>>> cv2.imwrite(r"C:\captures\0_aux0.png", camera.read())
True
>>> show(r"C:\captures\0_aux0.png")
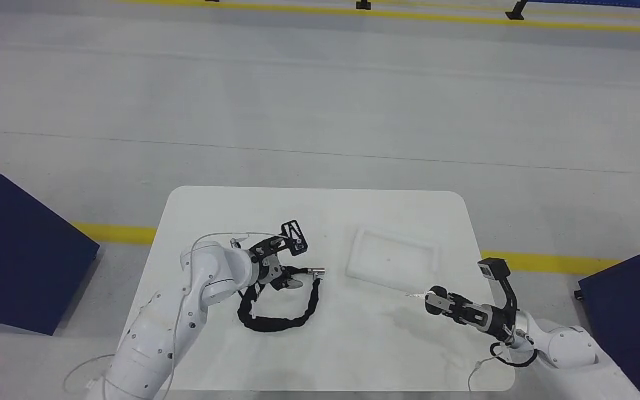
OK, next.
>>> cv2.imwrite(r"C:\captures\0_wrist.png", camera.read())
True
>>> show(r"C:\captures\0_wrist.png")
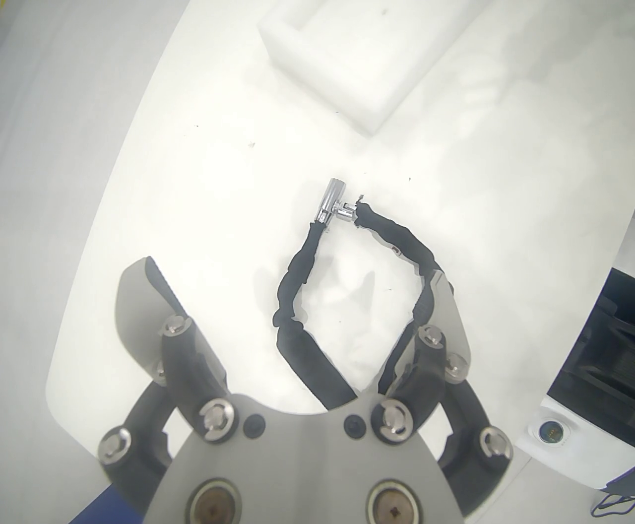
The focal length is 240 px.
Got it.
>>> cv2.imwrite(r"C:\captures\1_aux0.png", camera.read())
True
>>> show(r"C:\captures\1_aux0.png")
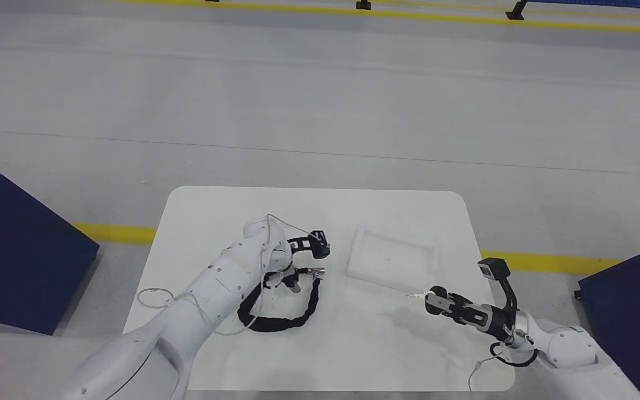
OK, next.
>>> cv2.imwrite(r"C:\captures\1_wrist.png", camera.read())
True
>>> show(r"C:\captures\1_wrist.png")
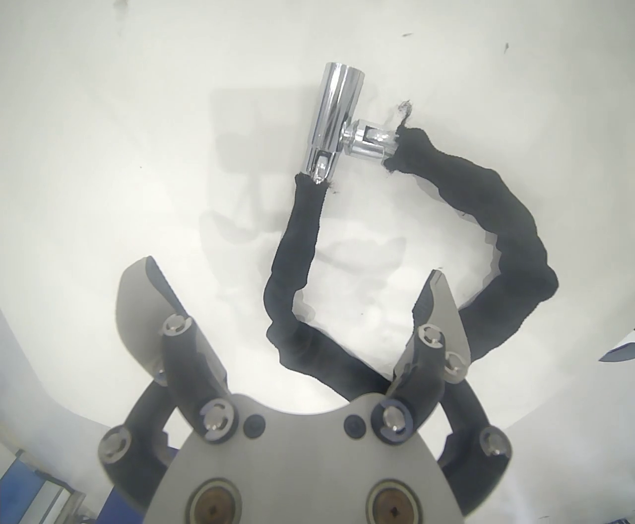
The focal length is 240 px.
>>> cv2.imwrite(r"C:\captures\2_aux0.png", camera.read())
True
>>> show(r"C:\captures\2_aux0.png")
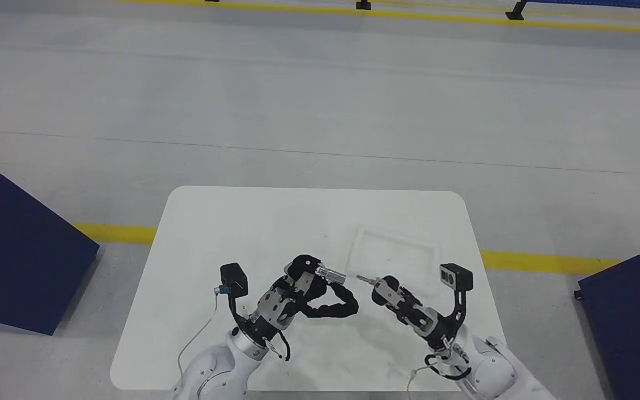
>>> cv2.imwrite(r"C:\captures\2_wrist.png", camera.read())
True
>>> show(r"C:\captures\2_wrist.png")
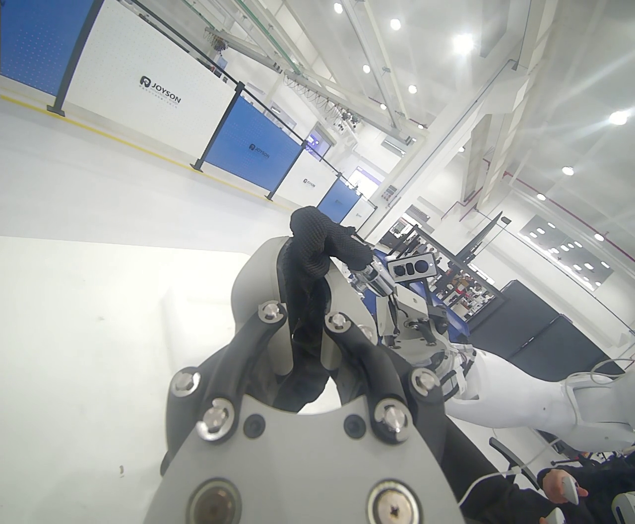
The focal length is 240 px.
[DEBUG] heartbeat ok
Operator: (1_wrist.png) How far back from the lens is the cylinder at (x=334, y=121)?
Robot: Estimated at 0.114 metres.
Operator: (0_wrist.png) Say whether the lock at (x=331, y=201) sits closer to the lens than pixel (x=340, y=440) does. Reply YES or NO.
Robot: NO.
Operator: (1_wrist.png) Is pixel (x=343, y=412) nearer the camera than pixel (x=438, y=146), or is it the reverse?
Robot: Pixel (x=343, y=412), I think.
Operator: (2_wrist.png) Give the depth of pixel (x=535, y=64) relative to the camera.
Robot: It's roughly 2.562 metres from the lens.
